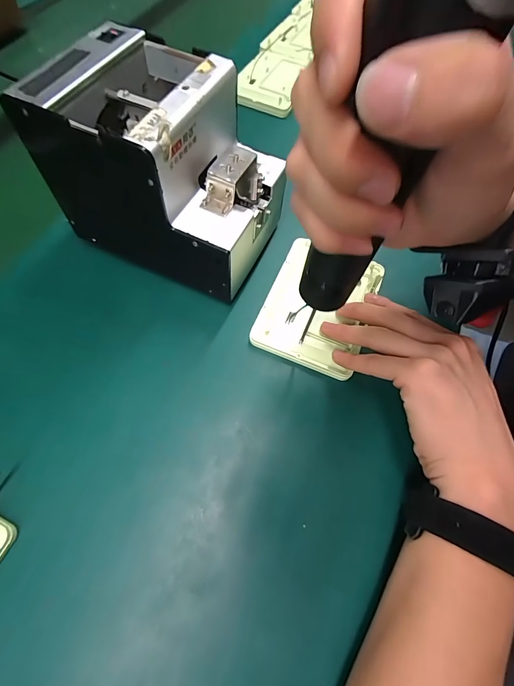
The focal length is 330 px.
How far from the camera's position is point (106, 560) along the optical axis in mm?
234

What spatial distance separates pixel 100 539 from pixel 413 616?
0.675 feet

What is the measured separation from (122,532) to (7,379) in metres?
0.179

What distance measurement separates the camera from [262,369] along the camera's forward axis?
306 millimetres

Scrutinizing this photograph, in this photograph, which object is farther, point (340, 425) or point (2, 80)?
point (2, 80)

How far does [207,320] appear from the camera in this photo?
0.327 m

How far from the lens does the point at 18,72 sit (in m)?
0.540

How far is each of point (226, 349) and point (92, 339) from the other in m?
0.134

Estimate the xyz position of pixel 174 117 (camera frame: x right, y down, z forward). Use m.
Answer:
(-0.056, -0.154, 0.225)

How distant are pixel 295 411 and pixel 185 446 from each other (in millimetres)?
98

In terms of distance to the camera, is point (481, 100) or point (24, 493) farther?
point (24, 493)

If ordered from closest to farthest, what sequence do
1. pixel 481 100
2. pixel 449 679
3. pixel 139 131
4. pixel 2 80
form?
pixel 481 100, pixel 449 679, pixel 139 131, pixel 2 80

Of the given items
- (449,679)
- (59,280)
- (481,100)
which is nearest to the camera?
(481,100)

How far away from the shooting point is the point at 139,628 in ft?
0.721

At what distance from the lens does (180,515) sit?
0.817ft

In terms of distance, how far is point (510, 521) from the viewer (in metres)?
0.190

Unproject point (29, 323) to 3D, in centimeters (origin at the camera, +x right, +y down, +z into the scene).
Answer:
(-22.9, -2.0, 33.1)

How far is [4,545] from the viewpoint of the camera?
0.227 metres

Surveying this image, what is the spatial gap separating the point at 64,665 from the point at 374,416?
27.6 centimetres

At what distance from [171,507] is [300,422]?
12.2 centimetres

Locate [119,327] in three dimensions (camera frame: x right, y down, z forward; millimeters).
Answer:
(-137, -16, 330)

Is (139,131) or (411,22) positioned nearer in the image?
(411,22)

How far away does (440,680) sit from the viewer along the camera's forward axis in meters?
0.167
